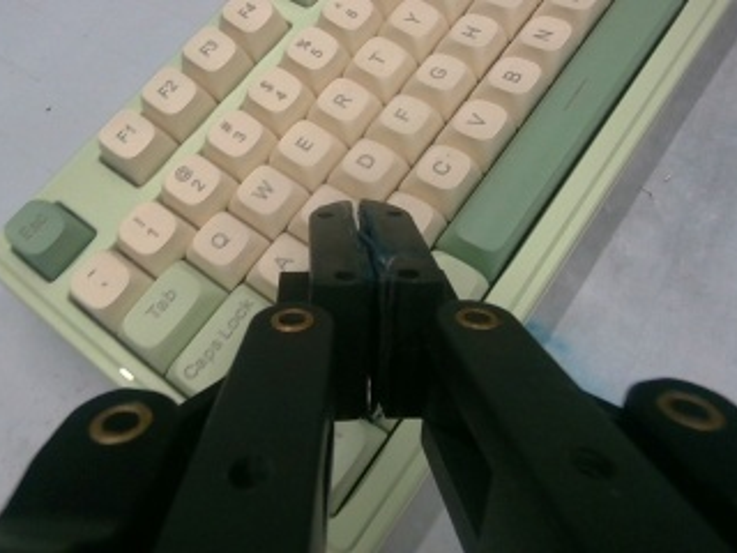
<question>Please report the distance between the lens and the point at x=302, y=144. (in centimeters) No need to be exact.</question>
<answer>Roughly 15 centimeters</answer>
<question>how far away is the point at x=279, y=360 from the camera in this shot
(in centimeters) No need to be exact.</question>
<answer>Roughly 7 centimeters</answer>
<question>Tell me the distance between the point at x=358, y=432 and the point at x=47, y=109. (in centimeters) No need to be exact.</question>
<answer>Roughly 20 centimeters</answer>
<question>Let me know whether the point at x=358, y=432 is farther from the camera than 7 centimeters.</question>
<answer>Yes</answer>
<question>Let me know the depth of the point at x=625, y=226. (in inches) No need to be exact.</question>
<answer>Roughly 6 inches</answer>
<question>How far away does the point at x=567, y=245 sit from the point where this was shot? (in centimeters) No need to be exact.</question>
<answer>Roughly 14 centimeters</answer>
